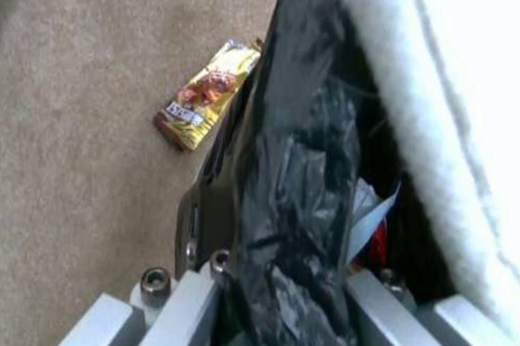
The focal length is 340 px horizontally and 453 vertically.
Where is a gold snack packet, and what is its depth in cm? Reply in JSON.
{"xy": [200, 103], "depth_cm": 51.6}
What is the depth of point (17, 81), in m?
0.467
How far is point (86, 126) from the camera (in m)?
0.478
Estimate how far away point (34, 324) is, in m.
0.403
